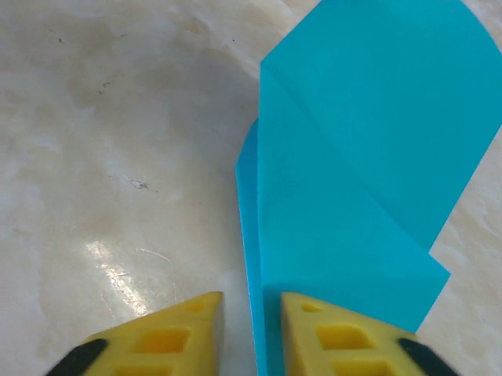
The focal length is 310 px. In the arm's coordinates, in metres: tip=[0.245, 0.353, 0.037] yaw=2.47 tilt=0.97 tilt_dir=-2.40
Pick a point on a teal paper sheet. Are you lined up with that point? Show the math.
Teal paper sheet: pixel (380, 92)
Going straight down, the gripper lands at: (235, 318)
Offset right in the image ≈ 0.049 m
Offset up in the image ≈ 0.081 m
Image right, in the arm's axes = (cos(yaw), sin(yaw)) = (cos(2.47), sin(2.47)) = (-0.783, 0.622)
Image up, in the arm's axes = (-sin(yaw), cos(yaw)) = (-0.622, -0.783)
Move = offset right × image right + offset up × image up = 0.049 × (-0.783, 0.622) + 0.081 × (-0.622, -0.783) = (-0.089, -0.033) m
New position = tip + move = (0.245, 0.353) + (-0.089, -0.033) = (0.156, 0.320) m
Length of the move = √((-0.089)² + (-0.033)²) = 0.095 m
Lined up (within 0.02 m)? 0.095 ≥ 0.02, so no
